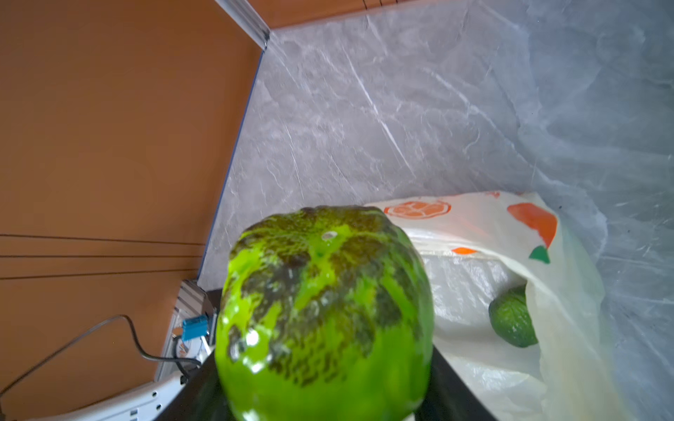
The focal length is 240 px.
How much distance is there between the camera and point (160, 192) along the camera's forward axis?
589 millimetres

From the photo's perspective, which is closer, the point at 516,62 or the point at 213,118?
the point at 516,62

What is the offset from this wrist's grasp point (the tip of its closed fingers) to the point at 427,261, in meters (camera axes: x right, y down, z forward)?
(0.160, 0.037, 0.286)

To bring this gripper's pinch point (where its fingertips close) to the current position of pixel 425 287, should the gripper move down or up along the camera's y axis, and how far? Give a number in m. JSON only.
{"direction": "up", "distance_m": 0.026}

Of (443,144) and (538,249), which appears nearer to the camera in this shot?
(538,249)

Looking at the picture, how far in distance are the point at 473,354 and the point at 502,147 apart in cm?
28.7

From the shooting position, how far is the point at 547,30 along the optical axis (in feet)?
1.171

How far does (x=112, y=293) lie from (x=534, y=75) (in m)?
0.920

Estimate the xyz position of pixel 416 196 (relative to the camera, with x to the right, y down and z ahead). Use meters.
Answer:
(0.150, -0.011, 0.407)

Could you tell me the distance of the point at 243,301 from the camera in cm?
6.2

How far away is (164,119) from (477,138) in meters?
0.661

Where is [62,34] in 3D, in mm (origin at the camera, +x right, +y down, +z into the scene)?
(-469, -278, 414)

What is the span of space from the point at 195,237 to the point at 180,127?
11.25 inches

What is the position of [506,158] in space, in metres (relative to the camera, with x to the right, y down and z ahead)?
(0.267, -0.064, 0.354)

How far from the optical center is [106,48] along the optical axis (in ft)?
1.512

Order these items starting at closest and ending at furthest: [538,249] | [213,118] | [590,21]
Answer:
[538,249] → [590,21] → [213,118]

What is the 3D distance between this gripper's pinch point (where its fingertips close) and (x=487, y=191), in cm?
36.4

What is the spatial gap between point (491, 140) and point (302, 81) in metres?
0.433

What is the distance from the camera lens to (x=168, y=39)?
0.536m

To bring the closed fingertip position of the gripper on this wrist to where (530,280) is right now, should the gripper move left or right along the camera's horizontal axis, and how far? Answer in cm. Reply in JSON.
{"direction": "right", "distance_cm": 14.5}

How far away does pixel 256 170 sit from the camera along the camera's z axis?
61.4 centimetres

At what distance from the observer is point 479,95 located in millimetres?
387

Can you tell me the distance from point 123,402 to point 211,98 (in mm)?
611

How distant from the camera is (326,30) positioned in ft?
1.898

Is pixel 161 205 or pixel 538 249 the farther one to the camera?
pixel 161 205

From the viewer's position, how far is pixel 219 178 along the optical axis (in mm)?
703

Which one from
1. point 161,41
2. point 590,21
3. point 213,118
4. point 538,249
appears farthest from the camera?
point 213,118
